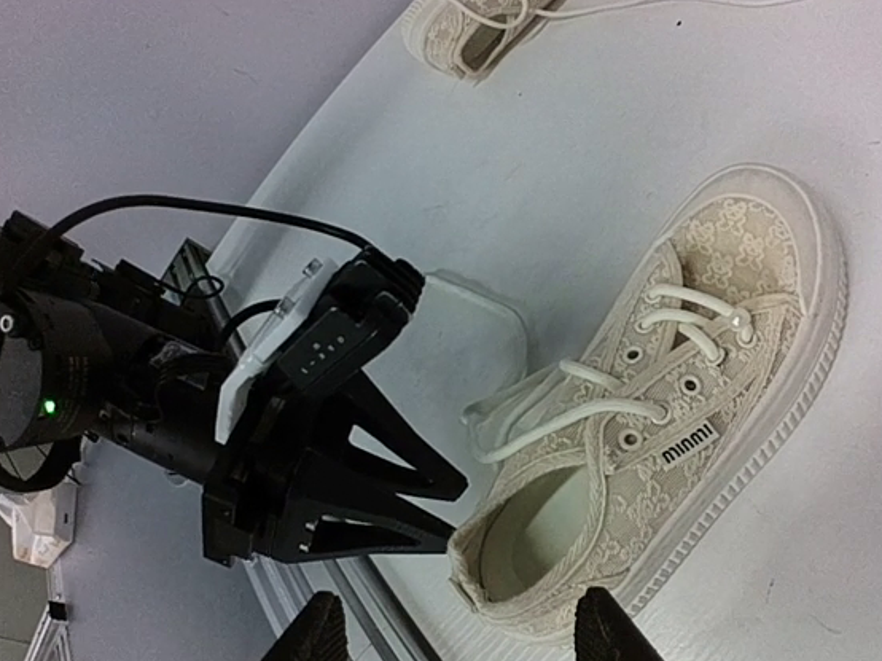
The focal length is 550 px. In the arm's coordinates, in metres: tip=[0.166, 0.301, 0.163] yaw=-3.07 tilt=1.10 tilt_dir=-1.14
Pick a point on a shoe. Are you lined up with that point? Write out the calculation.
Shoe: at (626, 445)
Where the gripper would land, going straight down: (677, 604)
Offset right in the image ≈ 0.003 m
Offset up in the image ≈ 0.059 m
Image right, in the arm's axes = (cos(yaw), sin(yaw)) = (cos(-3.07), sin(-3.07)) = (-0.997, -0.072)
Image up, in the arm's axes = (-sin(yaw), cos(yaw)) = (0.072, -0.997)
Move = offset right × image right + offset up × image up = 0.003 × (-0.997, -0.072) + 0.059 × (0.072, -0.997) = (0.001, -0.059) m
Goal = tip + move = (0.166, 0.301) + (0.001, -0.059) = (0.167, 0.242) m
Distance to move = √(0.001² + (-0.059)²) = 0.059 m
Lined up (within 0.02 m)? 0.059 ≥ 0.02, so no
